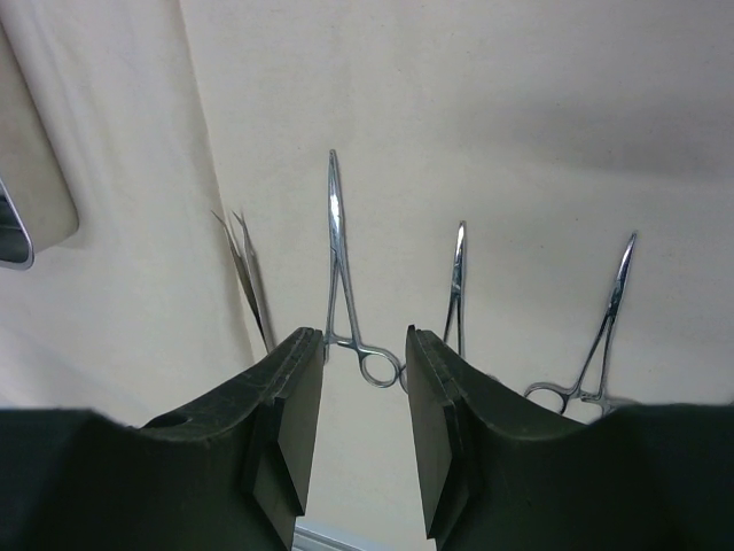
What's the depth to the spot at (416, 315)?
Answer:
about 26.6 cm
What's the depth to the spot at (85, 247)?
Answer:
about 34.8 cm
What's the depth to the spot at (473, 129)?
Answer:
about 20.5 cm
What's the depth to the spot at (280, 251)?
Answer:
about 28.0 cm
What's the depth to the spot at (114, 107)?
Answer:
about 27.2 cm
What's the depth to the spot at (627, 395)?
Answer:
about 24.0 cm
